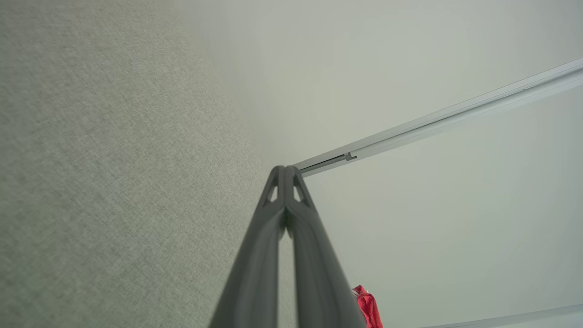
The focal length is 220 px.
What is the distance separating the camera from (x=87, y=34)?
183mm

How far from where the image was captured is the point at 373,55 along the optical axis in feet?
1.997

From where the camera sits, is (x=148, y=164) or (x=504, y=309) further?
(x=504, y=309)

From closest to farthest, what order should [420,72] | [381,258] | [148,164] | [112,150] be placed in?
[112,150] → [148,164] → [420,72] → [381,258]

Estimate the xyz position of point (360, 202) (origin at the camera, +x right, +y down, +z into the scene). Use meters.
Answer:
(0.257, 0.175, 0.834)

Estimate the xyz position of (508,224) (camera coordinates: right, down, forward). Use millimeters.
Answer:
(799, 258, 788)

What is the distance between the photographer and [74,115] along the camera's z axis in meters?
0.152

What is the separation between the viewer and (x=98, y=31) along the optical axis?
0.637 ft

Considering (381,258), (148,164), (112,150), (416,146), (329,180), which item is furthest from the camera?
(381,258)

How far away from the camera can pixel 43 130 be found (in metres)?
0.133

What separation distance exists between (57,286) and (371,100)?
0.703 meters

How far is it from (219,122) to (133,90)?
4.98 inches

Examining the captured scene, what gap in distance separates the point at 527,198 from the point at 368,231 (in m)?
0.551

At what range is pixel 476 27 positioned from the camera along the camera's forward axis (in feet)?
1.794

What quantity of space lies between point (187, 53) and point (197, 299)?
1.030ft

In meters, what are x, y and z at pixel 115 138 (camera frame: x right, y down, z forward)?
(-0.141, -0.014, 0.173)

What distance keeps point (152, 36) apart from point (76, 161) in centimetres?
18.9

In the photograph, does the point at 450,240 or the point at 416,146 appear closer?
the point at 416,146

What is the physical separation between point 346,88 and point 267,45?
0.852ft

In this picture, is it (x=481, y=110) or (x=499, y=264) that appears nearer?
(x=481, y=110)

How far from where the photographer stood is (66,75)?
15.6 centimetres

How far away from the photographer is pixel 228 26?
0.621 m

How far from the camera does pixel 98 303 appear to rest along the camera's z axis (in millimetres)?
128
